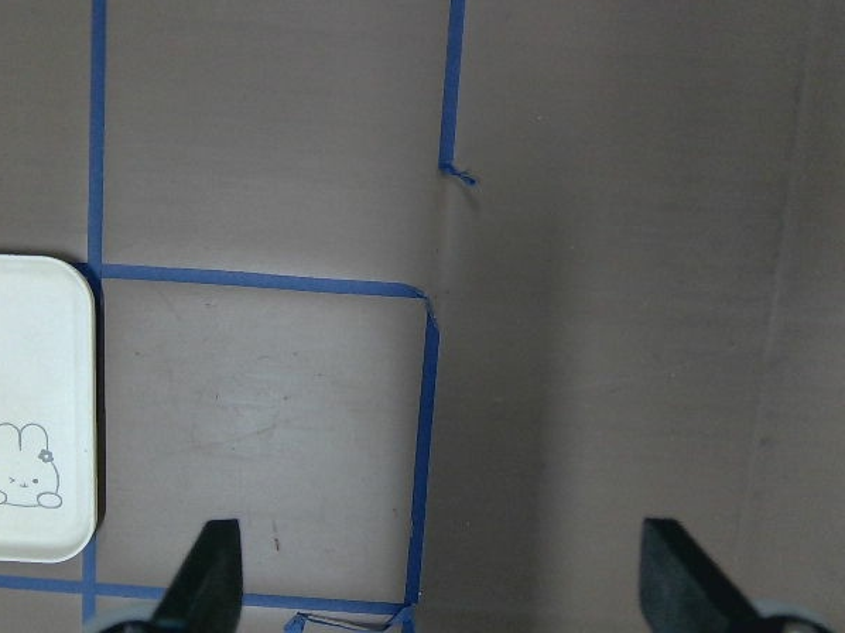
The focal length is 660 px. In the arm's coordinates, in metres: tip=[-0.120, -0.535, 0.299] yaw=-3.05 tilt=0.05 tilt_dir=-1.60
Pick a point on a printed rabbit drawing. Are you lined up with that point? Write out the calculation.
Printed rabbit drawing: at (23, 478)
Going straight down, the gripper lands at: (415, 348)
Error right in the picture ~ -0.289 m
Error up in the picture ~ -0.091 m
Picture right, in the arm's axes = (cos(yaw), sin(yaw)) = (cos(-3.05), sin(-3.05)) = (-0.996, -0.091)
Picture up, in the arm's axes = (-sin(yaw), cos(yaw)) = (0.091, -0.996)
Move = error right * picture right + error up * picture up = -0.289 * (-0.996, -0.091) + (-0.091) * (0.091, -0.996) = (0.280, 0.117) m
Goal = tip + move = (-0.120, -0.535) + (0.280, 0.117) = (0.160, -0.418) m
Length of the move = sqrt(0.280**2 + 0.117**2) = 0.303 m
Lined up (within 0.02 m)? 0.303 >= 0.02, so no
